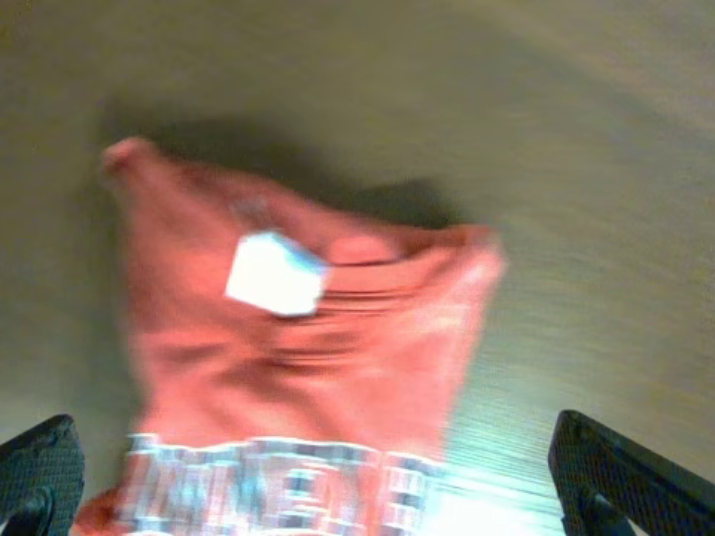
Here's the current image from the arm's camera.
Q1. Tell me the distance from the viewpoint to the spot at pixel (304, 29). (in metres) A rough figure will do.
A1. It's about 0.25 metres away.

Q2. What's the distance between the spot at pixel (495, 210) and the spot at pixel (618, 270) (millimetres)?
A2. roughly 95 millimetres

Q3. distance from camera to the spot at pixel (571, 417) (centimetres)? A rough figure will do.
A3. 9 centimetres from the camera.

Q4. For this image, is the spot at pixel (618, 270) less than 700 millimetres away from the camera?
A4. yes

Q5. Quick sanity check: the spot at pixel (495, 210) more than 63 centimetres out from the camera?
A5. no

